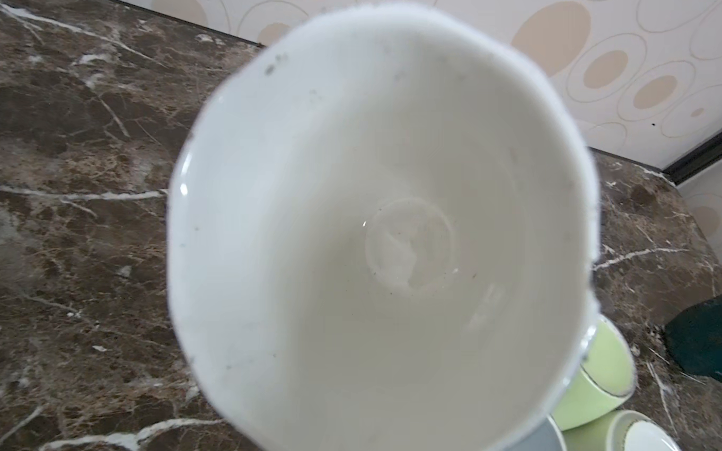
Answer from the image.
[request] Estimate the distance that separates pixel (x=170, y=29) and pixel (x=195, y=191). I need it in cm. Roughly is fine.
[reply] 40 cm
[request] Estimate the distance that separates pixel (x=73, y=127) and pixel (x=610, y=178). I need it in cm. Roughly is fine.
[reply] 69 cm
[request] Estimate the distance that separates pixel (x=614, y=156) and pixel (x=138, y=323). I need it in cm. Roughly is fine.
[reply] 76 cm
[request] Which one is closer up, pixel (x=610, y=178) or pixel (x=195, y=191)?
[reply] pixel (x=195, y=191)
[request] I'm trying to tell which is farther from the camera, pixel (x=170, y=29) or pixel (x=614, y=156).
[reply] pixel (x=614, y=156)
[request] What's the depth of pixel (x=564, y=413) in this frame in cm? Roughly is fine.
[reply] 23 cm
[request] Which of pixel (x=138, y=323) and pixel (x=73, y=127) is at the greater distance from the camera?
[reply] pixel (x=73, y=127)
